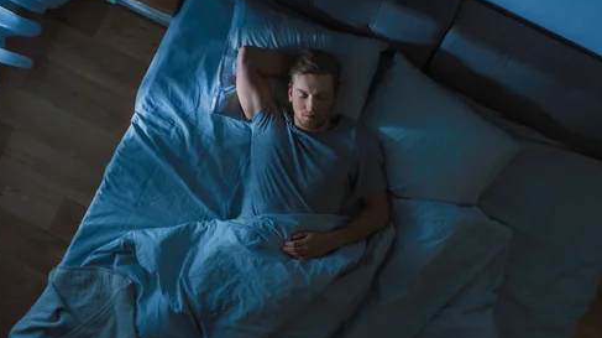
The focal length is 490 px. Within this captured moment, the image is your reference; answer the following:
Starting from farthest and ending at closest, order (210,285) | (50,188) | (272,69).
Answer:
(50,188) > (272,69) > (210,285)

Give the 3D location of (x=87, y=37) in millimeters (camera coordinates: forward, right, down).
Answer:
(2008, -887, -544)

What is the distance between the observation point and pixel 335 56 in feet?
5.20

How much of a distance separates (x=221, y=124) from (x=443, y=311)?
914 millimetres

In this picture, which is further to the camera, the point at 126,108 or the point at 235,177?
the point at 126,108

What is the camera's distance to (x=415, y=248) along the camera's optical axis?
1451 millimetres

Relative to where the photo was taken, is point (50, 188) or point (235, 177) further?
point (50, 188)

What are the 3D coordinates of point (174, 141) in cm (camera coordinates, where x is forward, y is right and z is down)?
(160, -42, -9)

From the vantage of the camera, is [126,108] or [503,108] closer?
[503,108]

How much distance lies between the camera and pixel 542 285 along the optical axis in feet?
5.14

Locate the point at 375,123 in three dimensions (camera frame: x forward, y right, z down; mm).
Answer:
(1595, 244, -151)

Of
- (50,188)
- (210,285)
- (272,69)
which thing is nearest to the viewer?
(210,285)

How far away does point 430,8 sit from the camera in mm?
1494

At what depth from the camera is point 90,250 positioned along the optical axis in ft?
4.91

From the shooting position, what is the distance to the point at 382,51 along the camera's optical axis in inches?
64.1

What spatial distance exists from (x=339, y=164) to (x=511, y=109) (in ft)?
2.08

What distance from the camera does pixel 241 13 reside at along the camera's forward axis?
1.62 metres

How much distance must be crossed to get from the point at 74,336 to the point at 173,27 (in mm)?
1034

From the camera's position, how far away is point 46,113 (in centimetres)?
197

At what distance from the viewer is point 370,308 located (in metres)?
1.43

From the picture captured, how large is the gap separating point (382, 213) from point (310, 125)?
355mm

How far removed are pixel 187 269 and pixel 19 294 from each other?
2.97ft

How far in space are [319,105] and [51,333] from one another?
3.21ft
